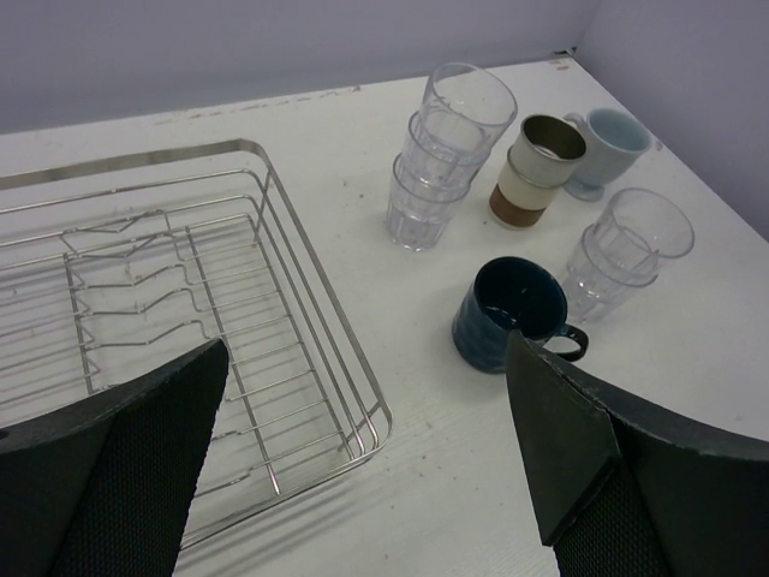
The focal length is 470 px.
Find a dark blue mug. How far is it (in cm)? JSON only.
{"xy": [513, 295], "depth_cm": 47.5}
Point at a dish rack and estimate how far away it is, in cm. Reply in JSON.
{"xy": [139, 257], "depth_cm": 46.8}
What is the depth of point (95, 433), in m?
0.086
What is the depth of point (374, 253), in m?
0.525
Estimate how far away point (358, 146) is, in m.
0.619
